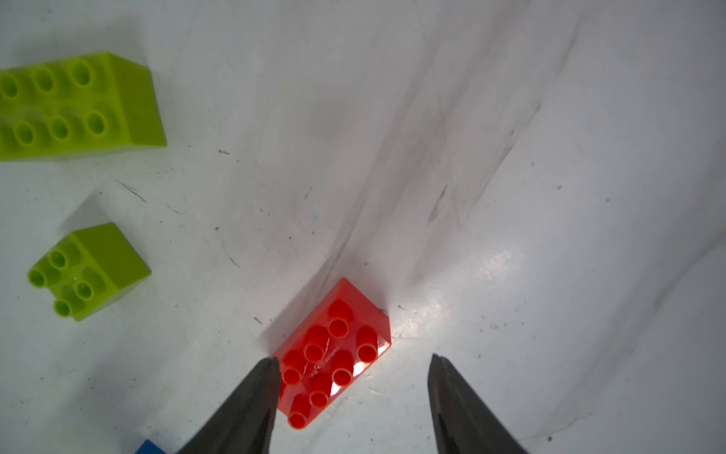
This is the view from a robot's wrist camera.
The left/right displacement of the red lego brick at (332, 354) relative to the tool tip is 1 centimetre to the left.
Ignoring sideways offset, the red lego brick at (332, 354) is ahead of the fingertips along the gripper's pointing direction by 2 centimetres.
